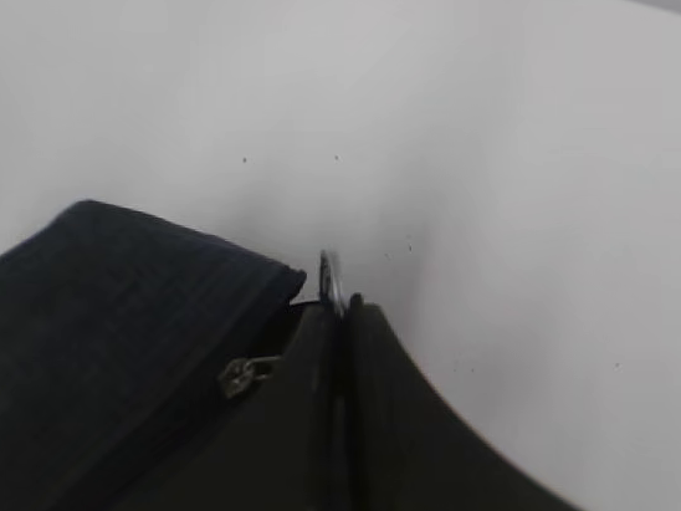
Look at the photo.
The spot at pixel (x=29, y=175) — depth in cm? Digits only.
33
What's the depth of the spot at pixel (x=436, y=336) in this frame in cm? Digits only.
31
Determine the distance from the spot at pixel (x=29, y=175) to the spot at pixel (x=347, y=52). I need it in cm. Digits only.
19
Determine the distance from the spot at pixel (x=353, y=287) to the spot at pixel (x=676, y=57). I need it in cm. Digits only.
25
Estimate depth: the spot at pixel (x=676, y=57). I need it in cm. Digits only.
37
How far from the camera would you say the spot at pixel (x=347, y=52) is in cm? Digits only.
37
